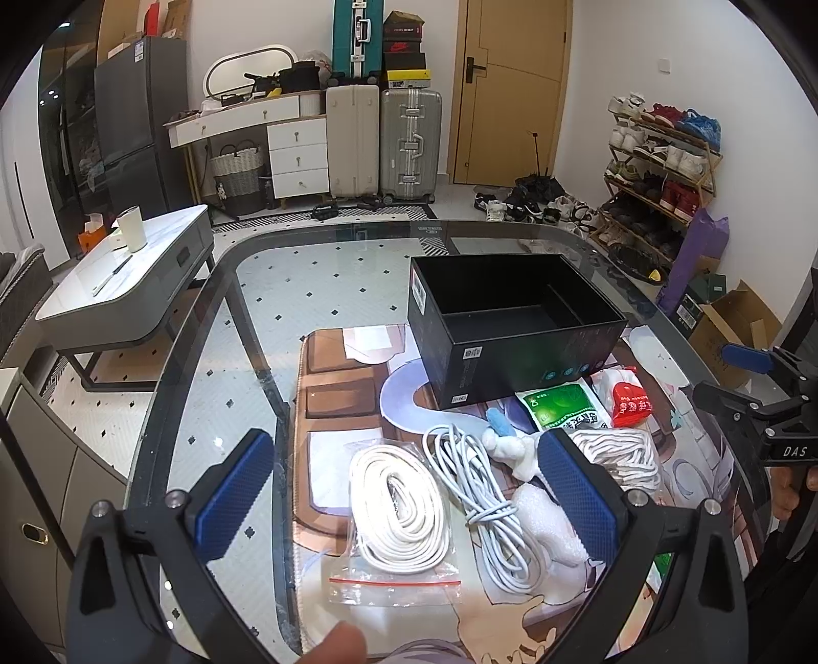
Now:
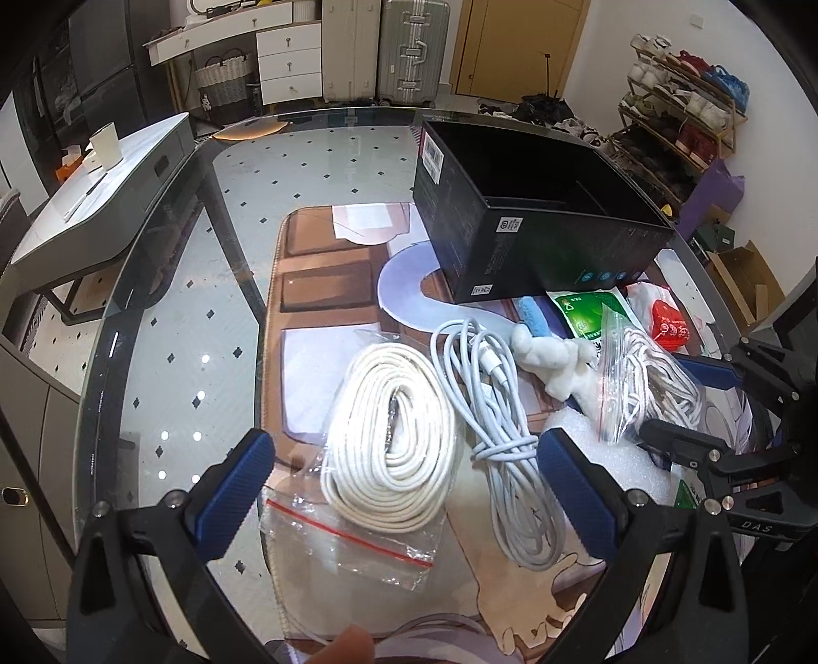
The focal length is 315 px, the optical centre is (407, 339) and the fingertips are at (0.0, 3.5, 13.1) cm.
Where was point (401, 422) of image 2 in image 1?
[400, 497]
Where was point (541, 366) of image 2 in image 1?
[505, 458]
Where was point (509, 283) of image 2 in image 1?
[484, 388]
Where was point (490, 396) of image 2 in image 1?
[473, 477]
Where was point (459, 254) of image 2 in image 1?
[439, 373]
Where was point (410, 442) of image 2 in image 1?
[411, 510]
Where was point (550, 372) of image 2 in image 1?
[513, 461]
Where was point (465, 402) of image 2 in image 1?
[454, 482]
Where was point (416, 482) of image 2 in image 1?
[423, 534]
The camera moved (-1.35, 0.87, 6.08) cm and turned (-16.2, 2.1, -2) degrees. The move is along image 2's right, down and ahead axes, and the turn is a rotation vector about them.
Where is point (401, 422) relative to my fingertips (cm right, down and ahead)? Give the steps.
In image 1: (400, 497)
Lens distortion: too large to triangulate
Depth by eye ≈ 13.7 cm
Right of the camera = (x - centre x) × depth / focal length = (401 - 407) × 13.7 / 315 = -0.3 cm
Down from the camera = (y - centre y) × depth / focal length = (422 - 339) × 13.7 / 315 = 3.6 cm
Offset = (right, down, depth) - fingertips = (-0.3, 3.6, 13.7) - (0.0, 3.5, 13.1) = (-0.3, 0.1, 0.6) cm
Is that point where the fingertips would close? maybe
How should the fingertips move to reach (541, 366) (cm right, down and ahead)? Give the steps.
In image 1: (505, 458)
Lens distortion: small
Corrected for the turn = (505, 458) rotated by (16.2, -2.1, 2) degrees = (484, 366)
Parallax in x = 484 - 541 = -57 px
Pixels from centre = 484 - 407 = 77 px
Depth = (focal length × move right - pixels from centre × move ahead) / parallax = (315 × (-1.35) - 77 × 6.08) / (-57) = (-425.25 - 468.16) / (-57) = -893.41 / (-57) = 15.7 cm
Right of the camera ≈ 7.1 cm
Down from the camera ≈ 1.5 cm
Offset = (right, down, depth) - fingertips = (7.1, 1.5, 15.7) - (0.0, 3.5, 13.1) = (7.1, -2.0, 2.6) cm
Is that point where the fingertips would close? no
